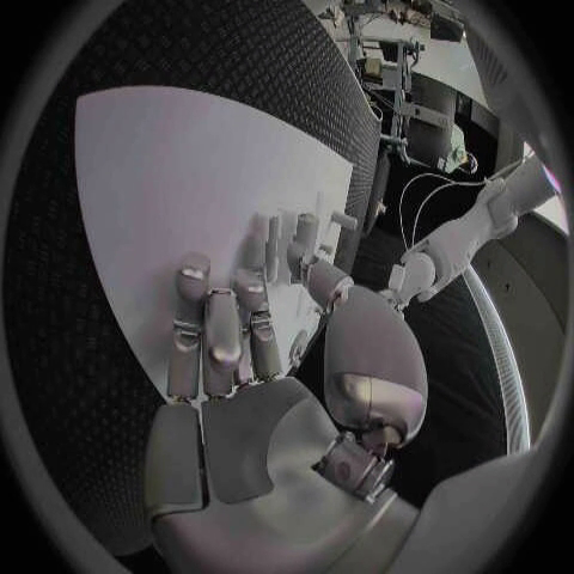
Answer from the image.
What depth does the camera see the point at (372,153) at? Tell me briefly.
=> Maybe 43.0 cm.
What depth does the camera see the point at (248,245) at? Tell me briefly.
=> Maybe 13.5 cm.
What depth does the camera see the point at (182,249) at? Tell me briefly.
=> Maybe 8.8 cm.
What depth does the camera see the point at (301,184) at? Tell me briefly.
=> Maybe 16.8 cm.
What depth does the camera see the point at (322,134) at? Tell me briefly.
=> Maybe 17.2 cm.
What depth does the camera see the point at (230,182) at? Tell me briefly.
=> Maybe 10.0 cm.
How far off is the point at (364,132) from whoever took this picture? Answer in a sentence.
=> The camera is 30.2 cm from the point at (364,132).
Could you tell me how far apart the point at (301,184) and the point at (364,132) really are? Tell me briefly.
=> Around 31.3 cm, point to point.
